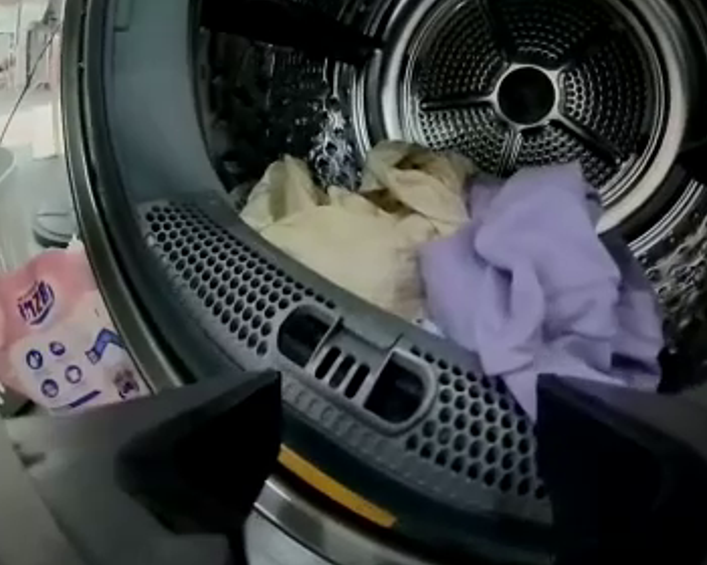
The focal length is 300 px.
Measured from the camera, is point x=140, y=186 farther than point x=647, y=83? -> no
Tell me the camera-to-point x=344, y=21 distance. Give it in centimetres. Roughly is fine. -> From the lens, point x=344, y=21 is about 38cm away.
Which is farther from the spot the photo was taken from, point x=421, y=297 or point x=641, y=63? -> Between point x=641, y=63 and point x=421, y=297, the one that lies farther from the camera is point x=641, y=63.
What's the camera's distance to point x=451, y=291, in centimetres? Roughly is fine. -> The depth of point x=451, y=291 is 17cm.
